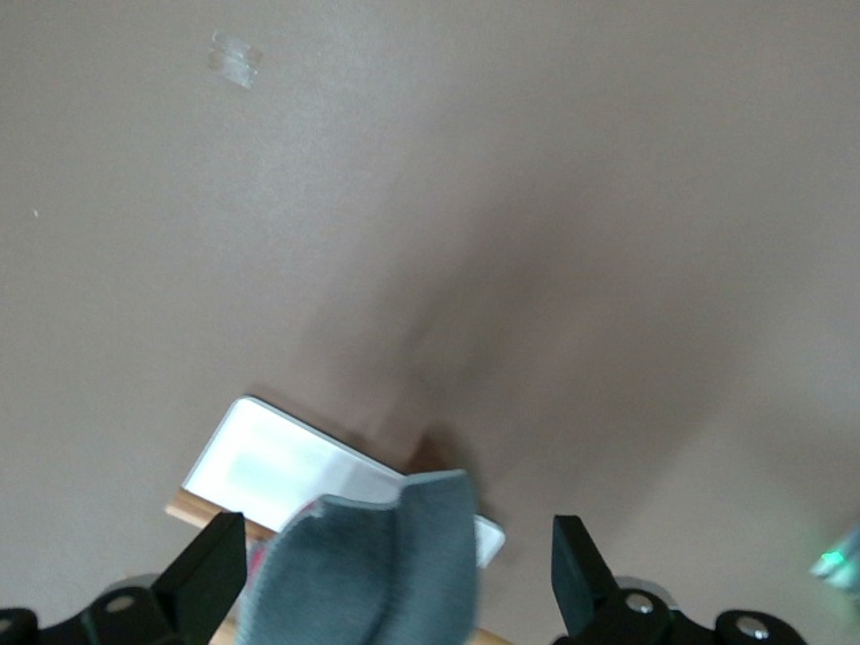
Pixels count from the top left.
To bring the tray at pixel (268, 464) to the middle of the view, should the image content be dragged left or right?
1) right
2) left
1)
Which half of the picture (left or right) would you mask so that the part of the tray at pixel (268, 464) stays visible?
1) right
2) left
1)
